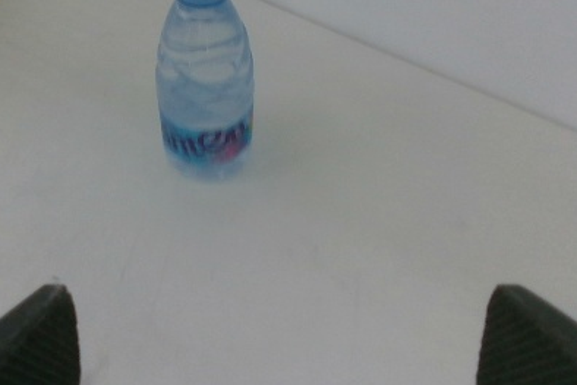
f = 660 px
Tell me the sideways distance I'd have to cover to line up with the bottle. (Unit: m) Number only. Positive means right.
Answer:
-0.030
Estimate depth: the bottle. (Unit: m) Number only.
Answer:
0.392
